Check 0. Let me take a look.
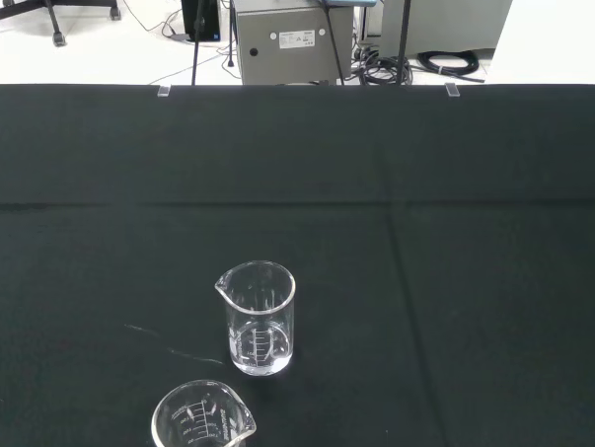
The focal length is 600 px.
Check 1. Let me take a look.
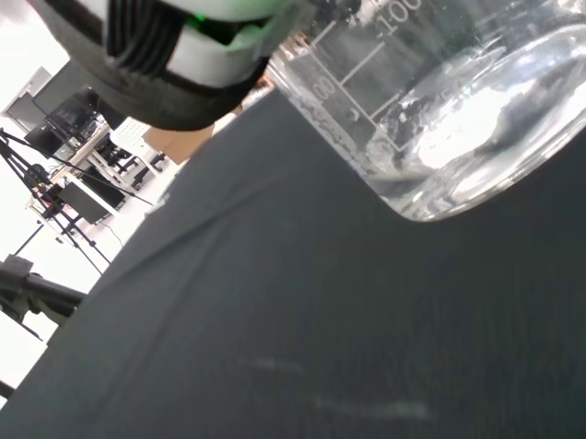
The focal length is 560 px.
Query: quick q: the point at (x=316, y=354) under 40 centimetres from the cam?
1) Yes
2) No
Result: 1
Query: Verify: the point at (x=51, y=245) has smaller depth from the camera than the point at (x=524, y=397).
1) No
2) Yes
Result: 1
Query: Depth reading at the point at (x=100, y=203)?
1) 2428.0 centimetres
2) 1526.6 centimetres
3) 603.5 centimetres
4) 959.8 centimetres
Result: 3
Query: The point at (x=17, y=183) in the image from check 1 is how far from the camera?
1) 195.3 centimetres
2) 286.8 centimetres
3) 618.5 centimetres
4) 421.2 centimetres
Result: 3
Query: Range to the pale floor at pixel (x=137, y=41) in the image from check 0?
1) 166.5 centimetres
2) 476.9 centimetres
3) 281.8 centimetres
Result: 3
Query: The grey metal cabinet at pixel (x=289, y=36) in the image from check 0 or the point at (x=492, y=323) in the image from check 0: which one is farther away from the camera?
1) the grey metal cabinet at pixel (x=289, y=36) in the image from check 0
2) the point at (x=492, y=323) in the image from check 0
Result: 1
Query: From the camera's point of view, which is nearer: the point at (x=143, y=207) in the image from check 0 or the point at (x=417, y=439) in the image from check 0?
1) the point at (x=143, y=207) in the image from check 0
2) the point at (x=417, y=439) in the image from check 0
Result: 2
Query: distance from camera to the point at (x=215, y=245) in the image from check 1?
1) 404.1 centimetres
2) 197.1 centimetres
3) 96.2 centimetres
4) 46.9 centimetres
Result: 4
